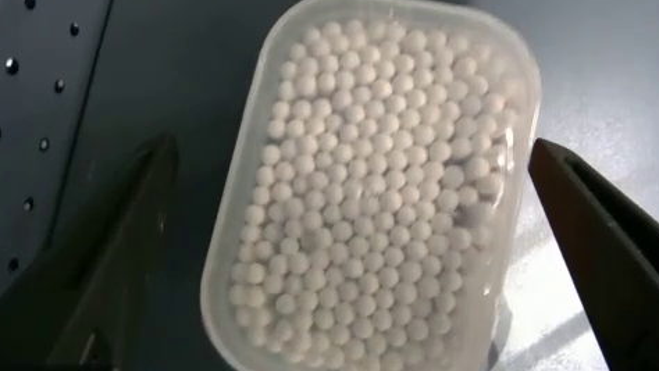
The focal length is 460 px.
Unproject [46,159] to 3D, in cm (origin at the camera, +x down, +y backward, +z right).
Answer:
(-1.2, -21.1, -12.9)

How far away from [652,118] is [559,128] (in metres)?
0.037

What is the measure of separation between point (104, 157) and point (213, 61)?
6.9 centimetres

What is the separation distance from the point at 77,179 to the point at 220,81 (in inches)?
3.33

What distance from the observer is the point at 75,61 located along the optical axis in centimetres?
21.0

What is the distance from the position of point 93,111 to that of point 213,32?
0.069 m

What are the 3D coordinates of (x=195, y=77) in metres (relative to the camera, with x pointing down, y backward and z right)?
(-0.051, -0.217, -0.063)

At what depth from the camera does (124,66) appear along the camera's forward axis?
0.220m

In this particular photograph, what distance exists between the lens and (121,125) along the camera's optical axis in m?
0.220

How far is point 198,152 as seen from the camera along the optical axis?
0.215 metres

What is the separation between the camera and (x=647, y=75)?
0.194 m

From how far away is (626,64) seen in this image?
0.638 feet

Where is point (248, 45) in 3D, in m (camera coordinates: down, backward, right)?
(-0.065, -0.214, -0.037)

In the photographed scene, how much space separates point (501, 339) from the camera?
196 millimetres

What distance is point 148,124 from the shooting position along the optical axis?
8.61 inches

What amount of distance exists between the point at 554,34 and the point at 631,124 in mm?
49

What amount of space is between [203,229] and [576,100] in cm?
17.1

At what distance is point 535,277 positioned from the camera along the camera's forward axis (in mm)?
197
